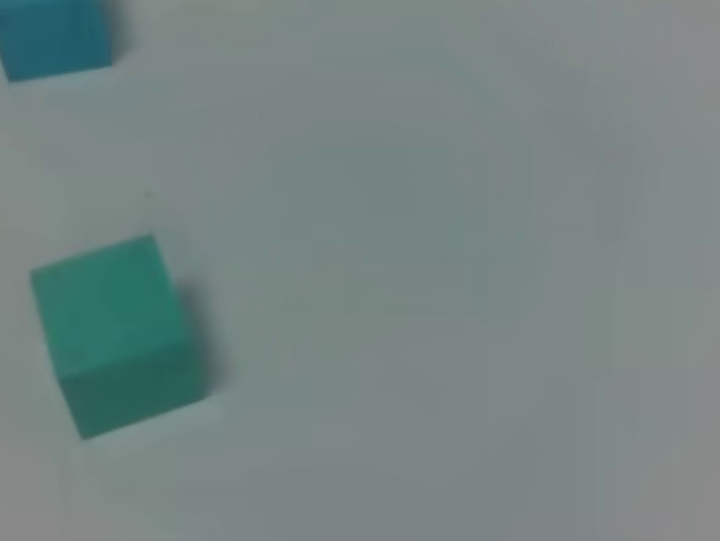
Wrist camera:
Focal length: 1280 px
the teal-green cube vs the surface at (472, 188) nearer - the teal-green cube
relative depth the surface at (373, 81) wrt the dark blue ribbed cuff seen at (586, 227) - dark blue ribbed cuff not visible
true distance the surface at (78, 302) to the surface at (102, 306) - 7 mm
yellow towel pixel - no yellow towel visible
